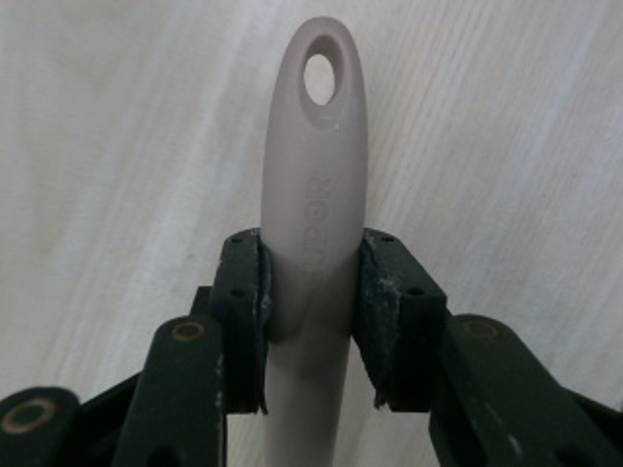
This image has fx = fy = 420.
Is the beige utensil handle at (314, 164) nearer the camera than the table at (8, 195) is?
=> Yep
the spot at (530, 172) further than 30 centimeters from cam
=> Nope
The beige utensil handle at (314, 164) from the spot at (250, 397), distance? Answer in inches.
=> They're about 1.8 inches apart.
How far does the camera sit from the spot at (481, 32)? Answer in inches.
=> Close to 5.0 inches.
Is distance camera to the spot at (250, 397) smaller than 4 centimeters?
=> Nope
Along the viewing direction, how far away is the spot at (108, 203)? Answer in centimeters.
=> 13.2 centimeters from the camera.
